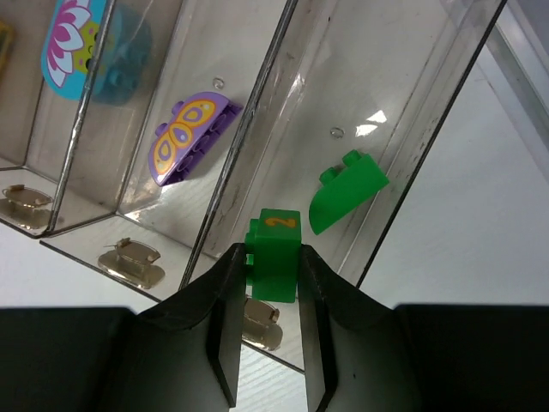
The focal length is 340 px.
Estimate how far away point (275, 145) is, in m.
0.211
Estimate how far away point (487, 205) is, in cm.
19.6
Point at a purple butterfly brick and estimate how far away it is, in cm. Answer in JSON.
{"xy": [191, 137], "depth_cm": 18.4}
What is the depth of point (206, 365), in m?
0.064
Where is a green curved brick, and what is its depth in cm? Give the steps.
Location: (347, 191)
Endpoints: (308, 213), (375, 163)
Apparent span = sqrt((375 - 308)^2 + (213 - 163)^2) = 84 px
Physical span: about 4.2 cm
Depth = focal length * physical span / apparent span = 340 * 4.2 / 84 = 17.0 cm
